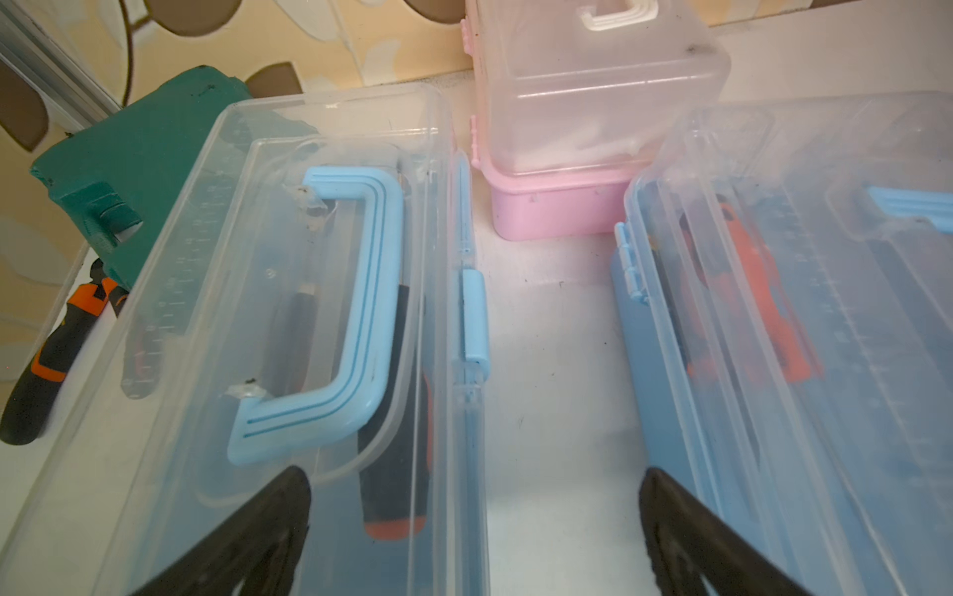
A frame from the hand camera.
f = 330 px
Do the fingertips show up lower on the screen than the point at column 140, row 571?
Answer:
No
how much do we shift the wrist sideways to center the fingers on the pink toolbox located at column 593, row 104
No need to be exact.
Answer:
Right: 3 in
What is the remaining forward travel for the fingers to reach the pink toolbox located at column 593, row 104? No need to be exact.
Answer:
6 in
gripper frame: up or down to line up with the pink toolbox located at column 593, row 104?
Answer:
Up
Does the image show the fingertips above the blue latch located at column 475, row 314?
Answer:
No
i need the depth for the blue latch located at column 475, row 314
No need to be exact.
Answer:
7 in
